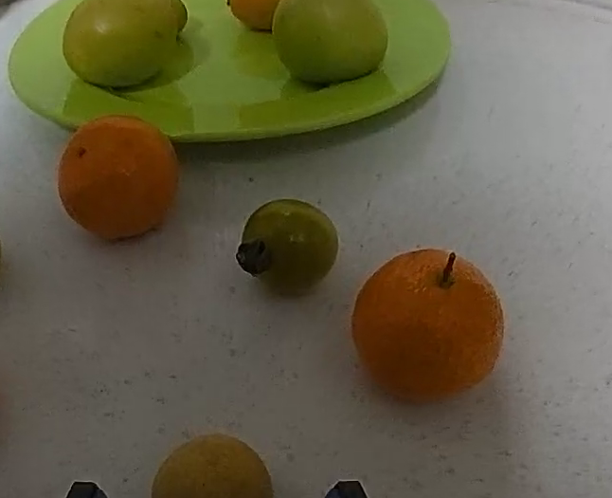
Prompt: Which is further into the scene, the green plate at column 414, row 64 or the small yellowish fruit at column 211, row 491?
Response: I think the green plate.

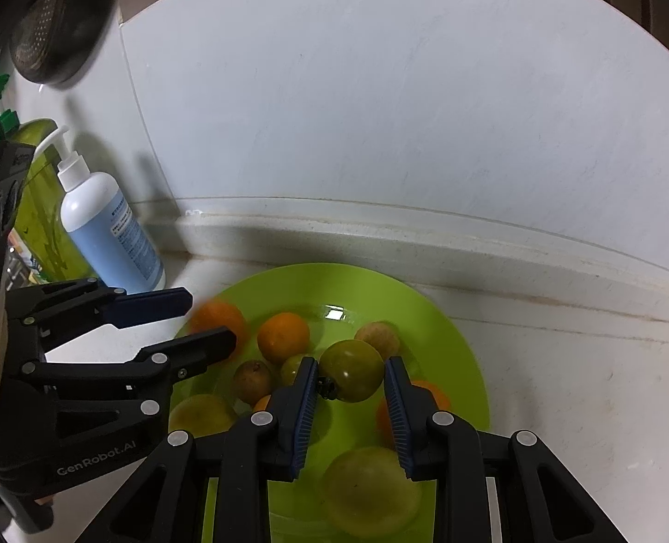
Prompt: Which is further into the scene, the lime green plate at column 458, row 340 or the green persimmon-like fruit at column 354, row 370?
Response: I think the lime green plate.

